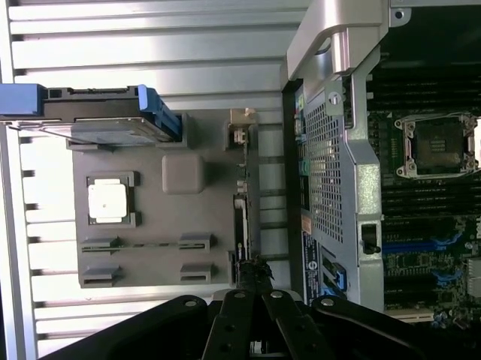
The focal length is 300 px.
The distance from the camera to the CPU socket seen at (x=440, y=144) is 13.4 inches.
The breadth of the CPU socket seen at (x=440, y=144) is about 3.2 inches.
